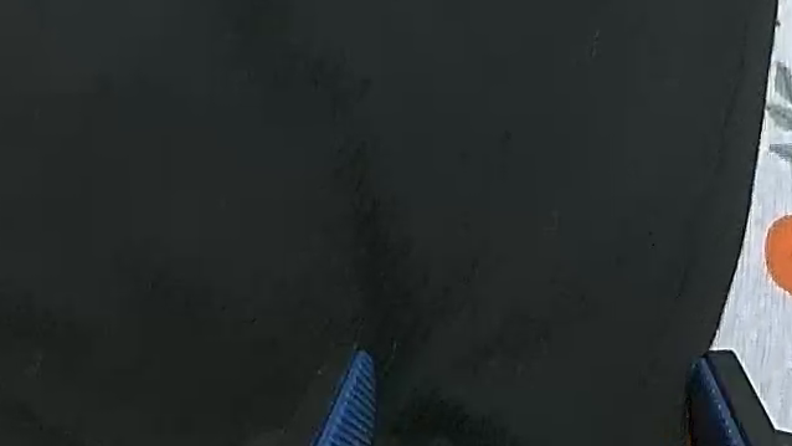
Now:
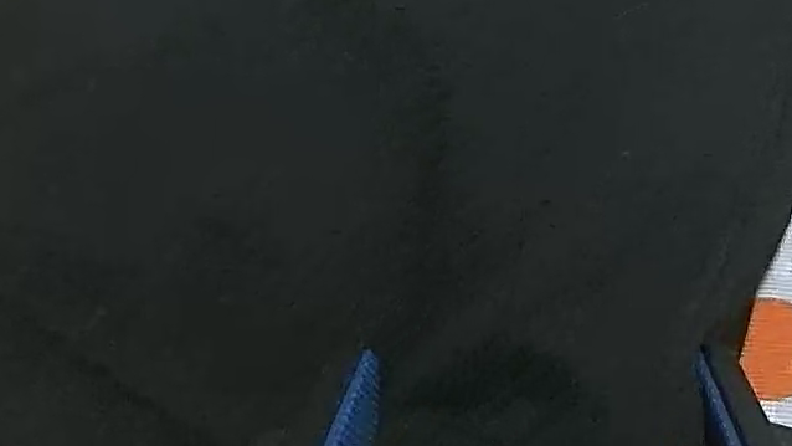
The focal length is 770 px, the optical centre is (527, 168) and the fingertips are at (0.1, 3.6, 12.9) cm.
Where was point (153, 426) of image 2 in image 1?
out of view
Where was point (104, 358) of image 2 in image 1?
[47, 405]
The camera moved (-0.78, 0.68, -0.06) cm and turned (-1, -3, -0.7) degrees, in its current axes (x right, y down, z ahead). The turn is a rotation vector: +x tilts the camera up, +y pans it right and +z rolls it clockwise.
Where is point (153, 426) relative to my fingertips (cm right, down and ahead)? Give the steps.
Match in image 1: out of view, so can't triangulate
Estimated depth ≈ 12.1 cm
Right of the camera ≈ -6.7 cm
Down from the camera ≈ 4.6 cm
From the fingertips = (right, down, depth) − fingertips = (-6.7, 4.6, 12.1) − (0.1, 3.6, 12.9) = (-6.8, 1.0, -0.8) cm
Would closing now pinch that exact spot? no
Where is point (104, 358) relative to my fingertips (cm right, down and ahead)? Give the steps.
Match in image 1: (47, 405)
Lens distortion: too large to triangulate
Estimated depth ≈ 12.8 cm
Right of the camera ≈ -8.1 cm
Down from the camera ≈ 3.6 cm
From the fingertips = (right, down, depth) − fingertips = (-8.1, 3.6, 12.8) − (0.1, 3.6, 12.9) = (-8.2, 0.0, -0.1) cm
Would closing now pinch that exact spot? no
